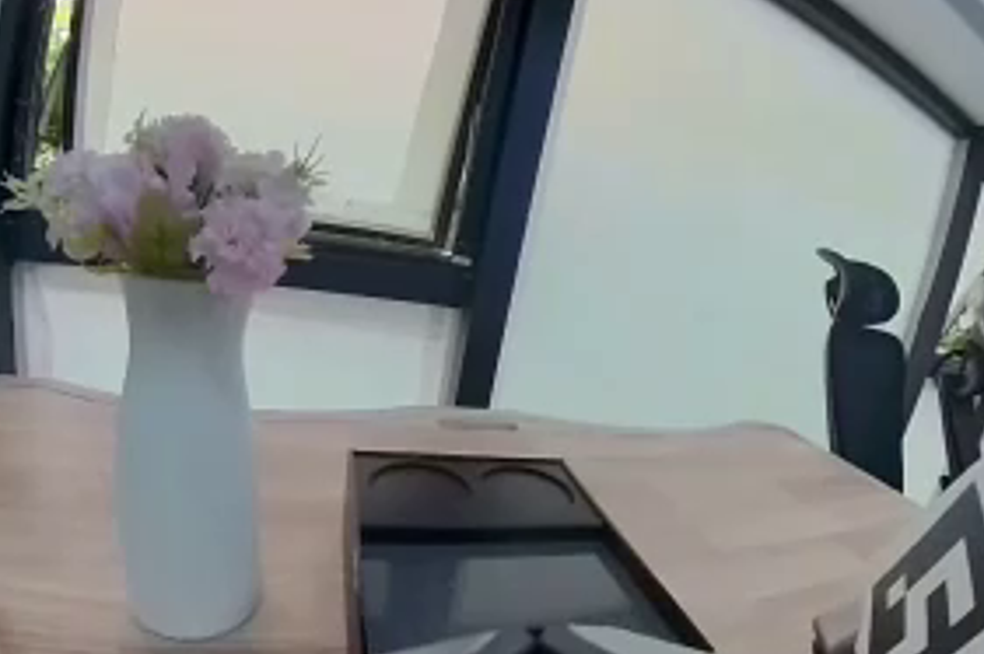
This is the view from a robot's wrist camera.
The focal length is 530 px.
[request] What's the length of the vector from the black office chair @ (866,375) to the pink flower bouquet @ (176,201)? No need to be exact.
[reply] About 50 in.
